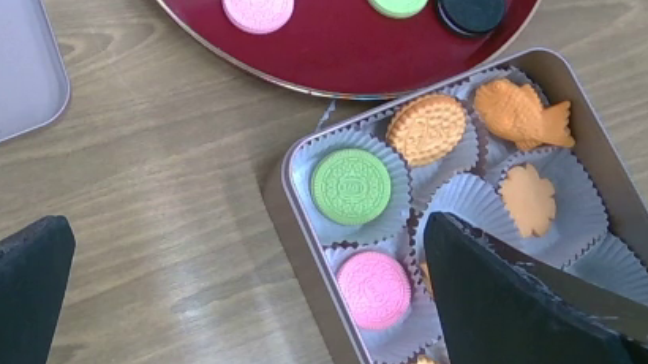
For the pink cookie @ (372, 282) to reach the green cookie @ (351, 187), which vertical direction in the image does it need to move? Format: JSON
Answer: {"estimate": "up"}
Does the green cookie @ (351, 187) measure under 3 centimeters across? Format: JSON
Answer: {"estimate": false}
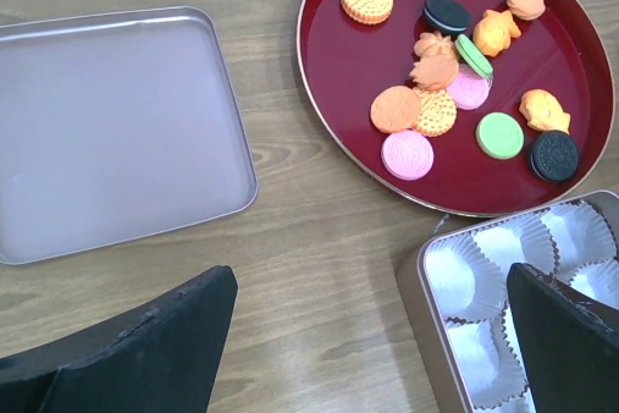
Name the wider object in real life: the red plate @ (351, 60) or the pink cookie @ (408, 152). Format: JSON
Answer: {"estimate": "red plate"}
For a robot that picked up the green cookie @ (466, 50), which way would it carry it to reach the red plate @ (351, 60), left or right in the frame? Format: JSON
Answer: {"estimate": "left"}
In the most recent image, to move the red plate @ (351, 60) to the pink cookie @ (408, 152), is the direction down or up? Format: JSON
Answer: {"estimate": "down"}
